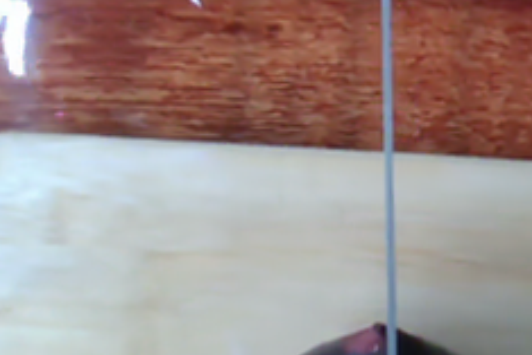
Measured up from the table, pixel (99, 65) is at 0.000 m.
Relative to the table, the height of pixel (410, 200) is 0.017 m.
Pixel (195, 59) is 0.000 m above the table.
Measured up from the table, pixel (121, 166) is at 0.017 m.
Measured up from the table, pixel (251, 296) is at 0.017 m.
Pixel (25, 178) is 0.017 m above the table.
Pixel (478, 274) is 0.017 m above the table.
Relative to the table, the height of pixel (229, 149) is 0.016 m.
